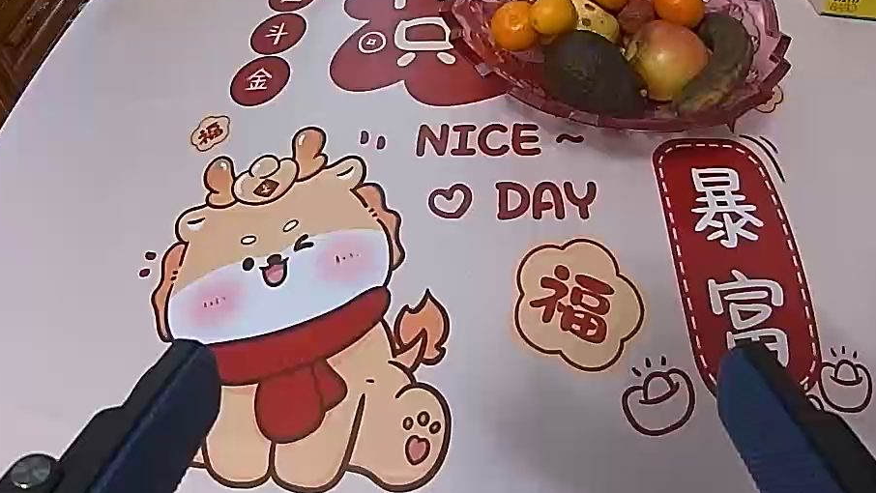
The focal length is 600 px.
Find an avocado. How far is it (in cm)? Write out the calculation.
Location: (591, 74)
Edges: (544, 66), (637, 77)
Span in pixels = sqrt((637 - 544)**2 + (77 - 66)**2) = 94 px
Real span ~ 6.8 cm
Distance from the camera = focal length * real span / span in pixels = 600 * 6.8 / 94 = 43.4 cm
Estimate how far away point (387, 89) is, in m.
0.485
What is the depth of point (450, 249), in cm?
38.7
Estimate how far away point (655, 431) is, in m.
0.304
